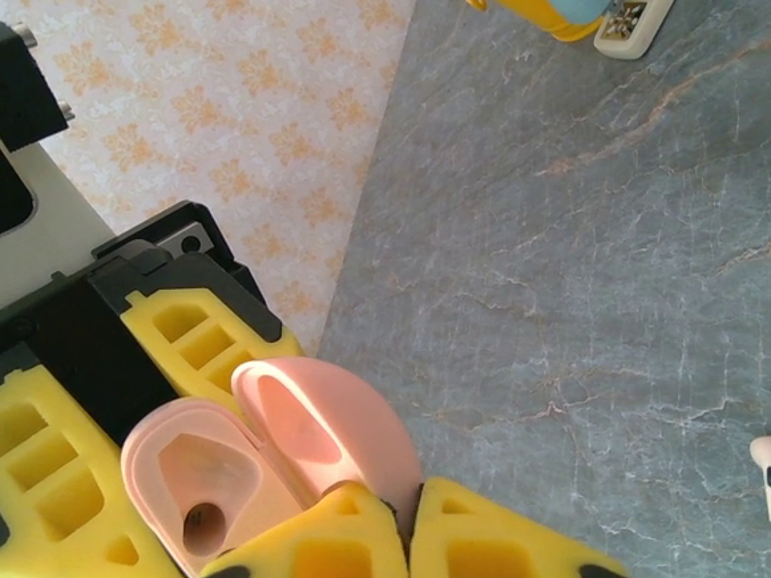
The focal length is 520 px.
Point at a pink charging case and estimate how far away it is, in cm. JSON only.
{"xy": [210, 481], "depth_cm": 9.1}
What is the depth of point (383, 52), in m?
0.736
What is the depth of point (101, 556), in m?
0.087
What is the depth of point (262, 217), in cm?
72.2
